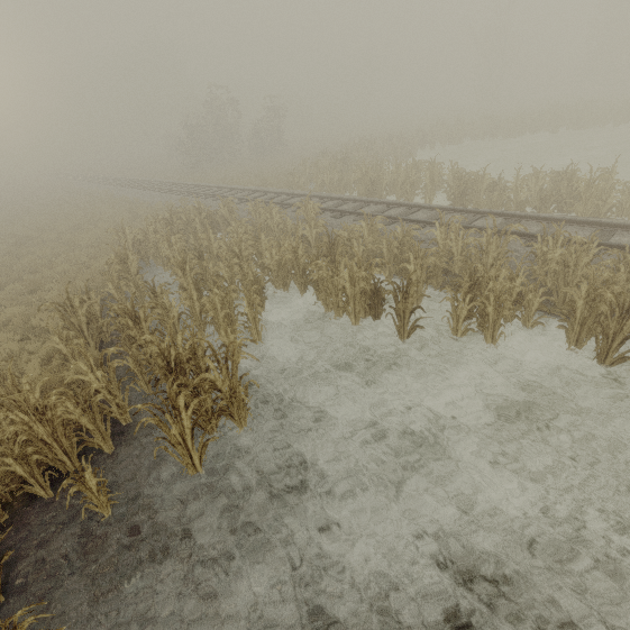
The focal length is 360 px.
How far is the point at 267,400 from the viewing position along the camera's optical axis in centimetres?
721

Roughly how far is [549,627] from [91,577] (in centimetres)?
549

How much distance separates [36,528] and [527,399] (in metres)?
8.26

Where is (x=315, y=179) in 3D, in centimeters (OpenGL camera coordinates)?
(0, 759, -1994)

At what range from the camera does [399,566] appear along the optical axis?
14.6 feet

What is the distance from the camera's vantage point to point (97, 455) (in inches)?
255

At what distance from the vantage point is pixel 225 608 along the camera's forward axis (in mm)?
4299

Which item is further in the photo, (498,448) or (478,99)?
(478,99)

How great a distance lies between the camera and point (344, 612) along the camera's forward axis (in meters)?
4.13

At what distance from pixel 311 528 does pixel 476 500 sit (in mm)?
2329

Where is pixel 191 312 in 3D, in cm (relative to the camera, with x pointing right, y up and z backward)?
(-316, 7, -918)

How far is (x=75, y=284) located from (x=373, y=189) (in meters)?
13.4

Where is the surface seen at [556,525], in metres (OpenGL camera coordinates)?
(3.11, -2.70, -4.67)

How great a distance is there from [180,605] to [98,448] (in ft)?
11.2

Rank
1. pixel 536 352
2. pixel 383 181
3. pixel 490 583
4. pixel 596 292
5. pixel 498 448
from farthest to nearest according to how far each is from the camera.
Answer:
1. pixel 383 181
2. pixel 536 352
3. pixel 596 292
4. pixel 498 448
5. pixel 490 583

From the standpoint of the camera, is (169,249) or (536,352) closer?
(536,352)

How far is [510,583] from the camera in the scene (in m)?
4.19

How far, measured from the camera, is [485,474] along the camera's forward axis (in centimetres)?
536

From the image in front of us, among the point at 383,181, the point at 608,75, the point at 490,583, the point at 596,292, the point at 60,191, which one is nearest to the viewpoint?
the point at 490,583

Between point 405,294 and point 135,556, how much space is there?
630cm

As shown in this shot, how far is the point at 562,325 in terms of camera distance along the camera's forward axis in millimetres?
7280

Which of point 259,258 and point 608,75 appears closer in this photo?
point 259,258
